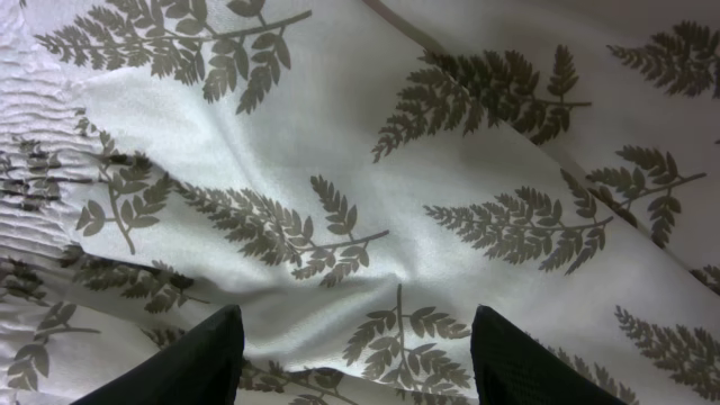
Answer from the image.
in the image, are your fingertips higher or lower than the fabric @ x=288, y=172 lower
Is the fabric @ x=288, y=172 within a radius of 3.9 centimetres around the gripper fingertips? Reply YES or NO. NO
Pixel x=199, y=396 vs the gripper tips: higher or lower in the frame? lower
